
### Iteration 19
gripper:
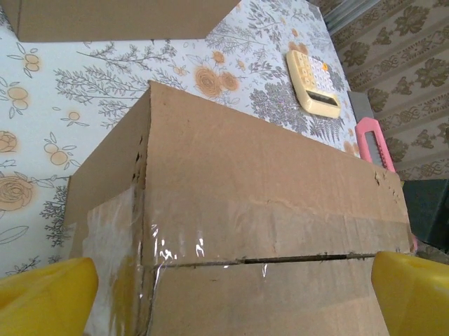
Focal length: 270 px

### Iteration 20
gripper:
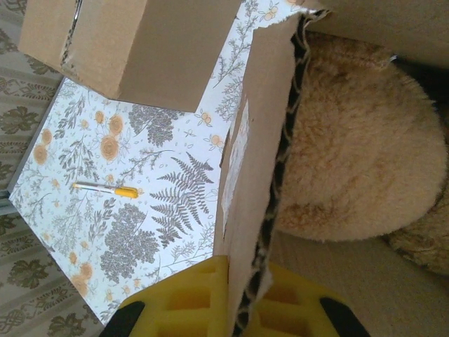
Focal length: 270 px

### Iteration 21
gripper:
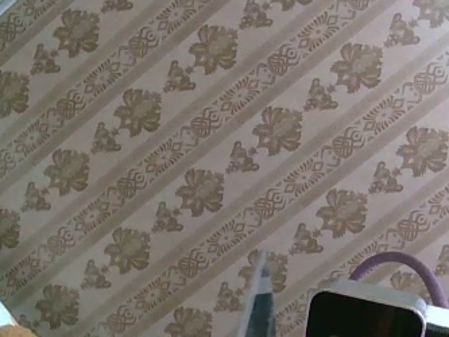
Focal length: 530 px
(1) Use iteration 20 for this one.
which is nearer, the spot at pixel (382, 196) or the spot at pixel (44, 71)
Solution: the spot at pixel (382, 196)
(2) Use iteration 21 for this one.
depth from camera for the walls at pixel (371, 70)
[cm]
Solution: 68.9 cm
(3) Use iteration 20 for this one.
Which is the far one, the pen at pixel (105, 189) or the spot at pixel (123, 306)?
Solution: the pen at pixel (105, 189)
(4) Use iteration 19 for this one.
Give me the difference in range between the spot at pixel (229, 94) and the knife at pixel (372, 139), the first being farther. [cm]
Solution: 10.2 cm
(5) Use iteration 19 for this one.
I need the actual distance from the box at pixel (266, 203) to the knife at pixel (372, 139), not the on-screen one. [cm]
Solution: 21.8 cm
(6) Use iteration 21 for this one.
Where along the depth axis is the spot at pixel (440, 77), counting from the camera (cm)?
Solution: 67.3 cm
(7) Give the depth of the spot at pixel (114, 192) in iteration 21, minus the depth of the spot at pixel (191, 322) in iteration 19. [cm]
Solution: 66.9 cm
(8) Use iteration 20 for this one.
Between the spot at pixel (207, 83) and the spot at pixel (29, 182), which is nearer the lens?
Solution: the spot at pixel (207, 83)
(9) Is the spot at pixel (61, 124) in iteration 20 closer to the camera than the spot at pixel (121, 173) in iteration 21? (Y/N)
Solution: Y
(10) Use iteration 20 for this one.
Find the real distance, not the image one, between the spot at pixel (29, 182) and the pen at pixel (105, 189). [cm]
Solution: 22.0 cm
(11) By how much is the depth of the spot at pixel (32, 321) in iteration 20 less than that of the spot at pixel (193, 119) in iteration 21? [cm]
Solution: 22.6 cm
